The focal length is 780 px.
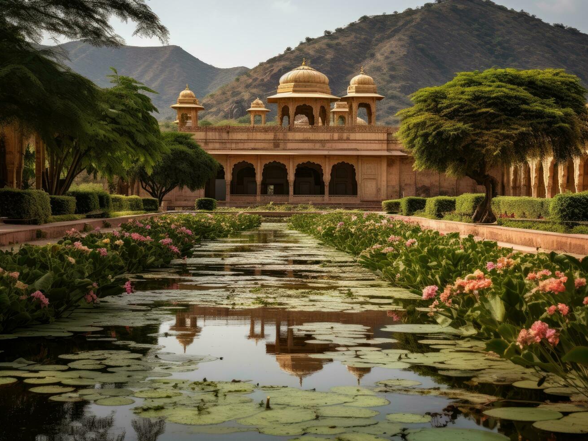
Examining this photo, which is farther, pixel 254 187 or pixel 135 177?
pixel 254 187

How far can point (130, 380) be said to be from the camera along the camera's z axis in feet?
12.4

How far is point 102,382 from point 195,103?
52.4 metres

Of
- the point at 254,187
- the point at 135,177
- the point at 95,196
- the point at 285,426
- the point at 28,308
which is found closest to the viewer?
the point at 285,426

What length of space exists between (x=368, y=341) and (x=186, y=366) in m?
1.34

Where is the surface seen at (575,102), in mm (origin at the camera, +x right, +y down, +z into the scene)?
(7804, -3278, 21638)

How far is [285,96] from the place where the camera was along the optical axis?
50591 millimetres

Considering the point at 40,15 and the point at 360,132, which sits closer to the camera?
the point at 40,15

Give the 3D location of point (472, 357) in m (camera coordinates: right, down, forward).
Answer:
(1.04, 0.79, 4.51)

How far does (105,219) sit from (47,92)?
765 centimetres

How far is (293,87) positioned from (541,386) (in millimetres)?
48840

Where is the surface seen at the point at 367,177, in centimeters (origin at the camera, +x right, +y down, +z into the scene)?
(445, -259, 4689)

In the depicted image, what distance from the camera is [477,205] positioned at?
935 inches

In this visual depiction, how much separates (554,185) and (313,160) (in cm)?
1408

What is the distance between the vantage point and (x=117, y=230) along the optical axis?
1279 cm

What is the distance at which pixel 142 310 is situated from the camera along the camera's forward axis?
6336 mm

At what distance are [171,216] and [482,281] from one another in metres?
18.5

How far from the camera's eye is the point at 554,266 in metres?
6.04

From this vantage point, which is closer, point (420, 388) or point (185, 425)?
point (185, 425)

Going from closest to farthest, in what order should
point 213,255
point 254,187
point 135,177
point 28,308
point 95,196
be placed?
point 28,308, point 213,255, point 95,196, point 135,177, point 254,187

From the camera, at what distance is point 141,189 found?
157 ft

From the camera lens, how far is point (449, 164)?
22654 millimetres

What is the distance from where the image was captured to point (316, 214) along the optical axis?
108 feet
